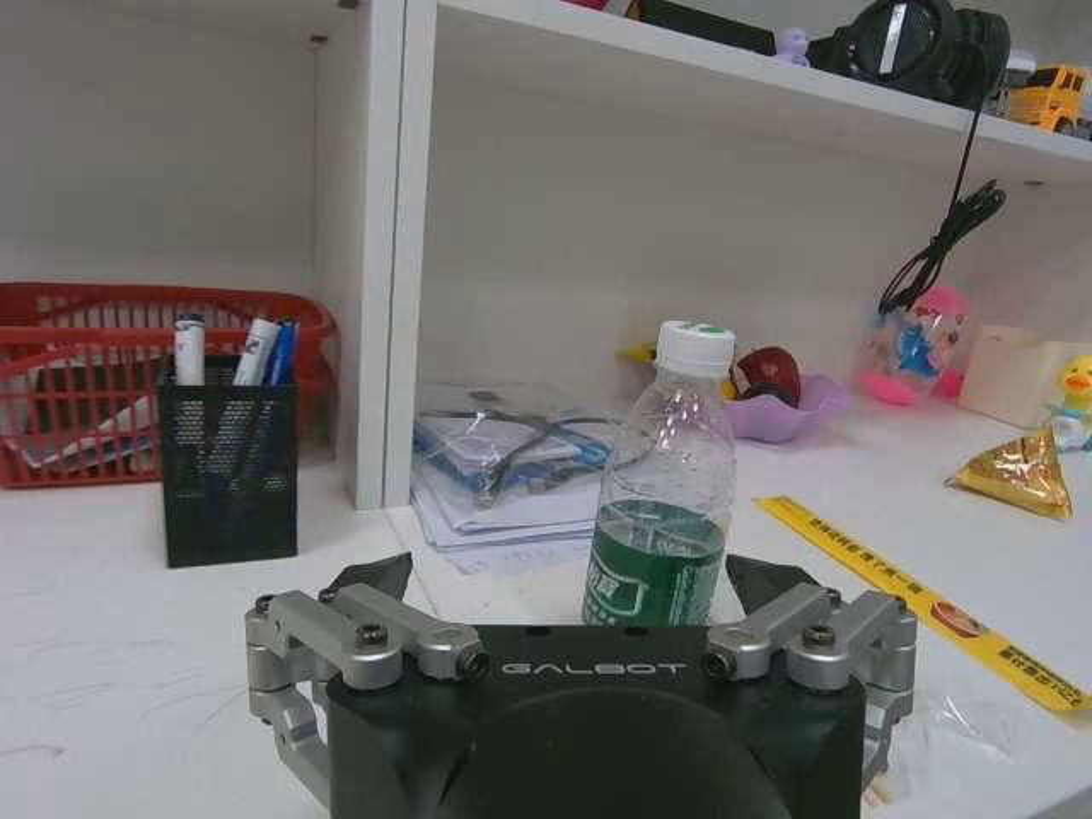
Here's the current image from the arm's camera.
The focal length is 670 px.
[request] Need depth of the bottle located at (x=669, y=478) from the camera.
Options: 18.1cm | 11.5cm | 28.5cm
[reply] 28.5cm
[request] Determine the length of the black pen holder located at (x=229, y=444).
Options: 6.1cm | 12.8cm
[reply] 12.8cm
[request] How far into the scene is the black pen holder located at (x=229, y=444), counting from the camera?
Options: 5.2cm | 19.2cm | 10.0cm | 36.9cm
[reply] 36.9cm
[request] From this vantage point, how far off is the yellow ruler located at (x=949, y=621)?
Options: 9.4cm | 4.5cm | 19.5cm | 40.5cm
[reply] 40.5cm
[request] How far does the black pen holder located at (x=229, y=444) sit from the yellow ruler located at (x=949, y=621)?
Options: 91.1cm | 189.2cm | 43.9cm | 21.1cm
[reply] 43.9cm
